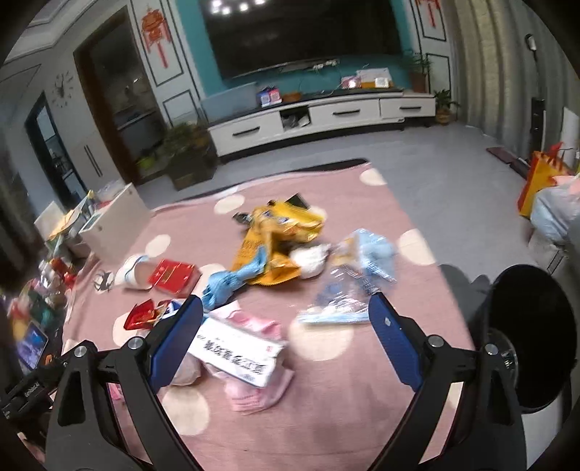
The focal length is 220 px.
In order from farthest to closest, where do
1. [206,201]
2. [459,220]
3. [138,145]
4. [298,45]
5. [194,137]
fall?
1. [138,145]
2. [194,137]
3. [298,45]
4. [459,220]
5. [206,201]

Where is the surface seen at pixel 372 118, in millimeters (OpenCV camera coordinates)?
(717, -985, 1607)

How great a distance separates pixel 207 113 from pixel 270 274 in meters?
1.864

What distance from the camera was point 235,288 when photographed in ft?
0.944

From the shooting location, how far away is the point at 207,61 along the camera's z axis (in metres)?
1.444

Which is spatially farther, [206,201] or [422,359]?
[206,201]

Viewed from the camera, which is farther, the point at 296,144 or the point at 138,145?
the point at 138,145

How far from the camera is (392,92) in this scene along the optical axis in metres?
1.452

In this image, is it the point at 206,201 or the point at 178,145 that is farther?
the point at 178,145

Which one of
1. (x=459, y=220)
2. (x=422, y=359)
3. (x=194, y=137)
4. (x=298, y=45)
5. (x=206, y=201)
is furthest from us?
(x=194, y=137)

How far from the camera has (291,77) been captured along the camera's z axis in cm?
159.9

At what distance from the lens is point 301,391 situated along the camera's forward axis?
0.614ft

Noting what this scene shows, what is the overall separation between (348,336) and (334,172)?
36.3cm

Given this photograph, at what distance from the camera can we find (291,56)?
146.1cm

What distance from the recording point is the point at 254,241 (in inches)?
12.37

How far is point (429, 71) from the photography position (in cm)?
143.8

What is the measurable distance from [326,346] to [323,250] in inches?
4.86

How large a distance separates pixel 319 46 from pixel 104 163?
2728 millimetres

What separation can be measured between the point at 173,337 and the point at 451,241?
3.207ft

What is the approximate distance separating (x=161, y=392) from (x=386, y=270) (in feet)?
1.073

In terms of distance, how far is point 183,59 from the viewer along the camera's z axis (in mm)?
1387

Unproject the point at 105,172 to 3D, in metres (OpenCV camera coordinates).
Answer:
(-2.344, -0.808, 2.071)

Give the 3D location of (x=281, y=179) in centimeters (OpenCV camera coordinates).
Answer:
(-1.5, -12.8, 50.6)
